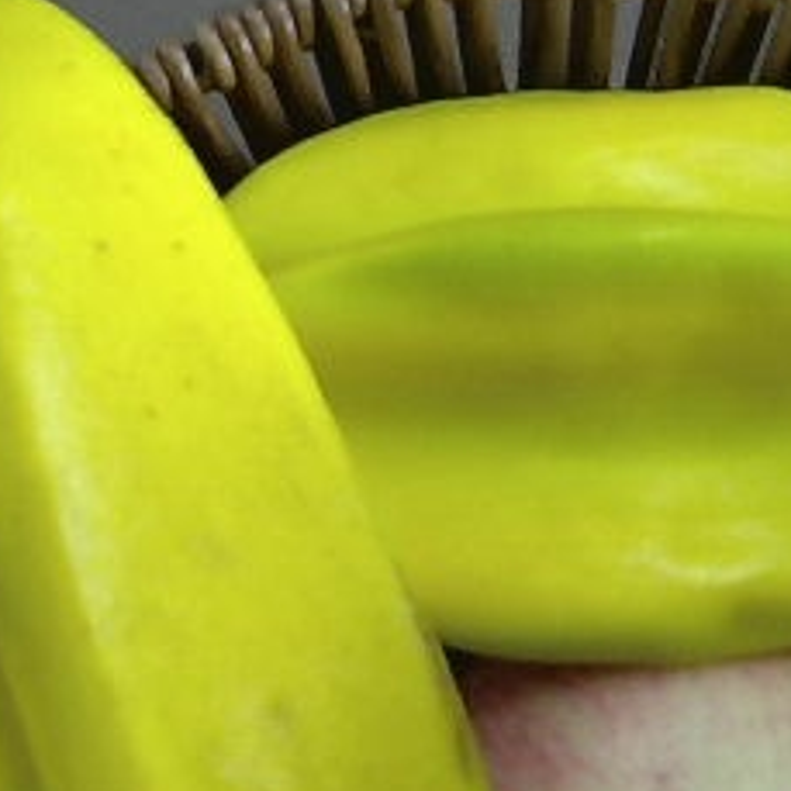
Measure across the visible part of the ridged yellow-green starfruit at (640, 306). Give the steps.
True size ≈ 6.5 cm
Edges: (636, 96), (649, 662)
Size in the image = √((649 - 636)² + (662 - 96)²) = 566 px
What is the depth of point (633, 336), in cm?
16.6
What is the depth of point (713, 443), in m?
0.167
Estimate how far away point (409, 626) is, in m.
0.146
